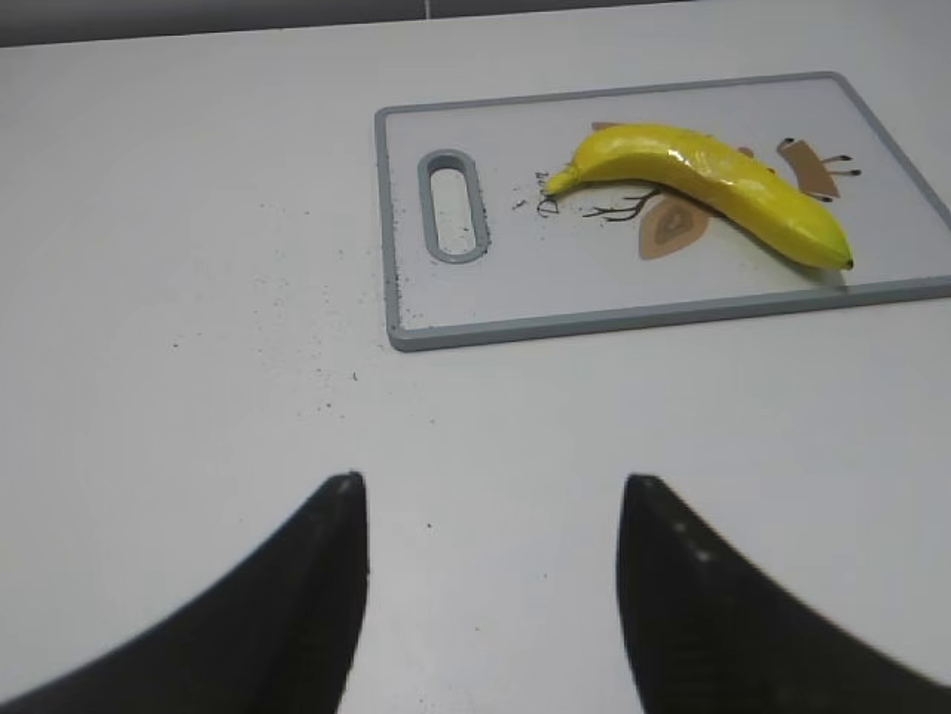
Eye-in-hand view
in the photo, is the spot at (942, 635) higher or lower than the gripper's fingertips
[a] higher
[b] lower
[b] lower

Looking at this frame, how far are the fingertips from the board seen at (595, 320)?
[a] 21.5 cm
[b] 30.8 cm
[b] 30.8 cm

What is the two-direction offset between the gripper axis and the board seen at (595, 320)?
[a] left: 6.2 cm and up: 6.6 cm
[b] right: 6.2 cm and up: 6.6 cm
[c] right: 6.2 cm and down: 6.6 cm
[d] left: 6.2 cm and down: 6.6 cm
[c] right: 6.2 cm and down: 6.6 cm

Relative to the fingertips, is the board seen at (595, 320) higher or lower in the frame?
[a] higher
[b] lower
[a] higher

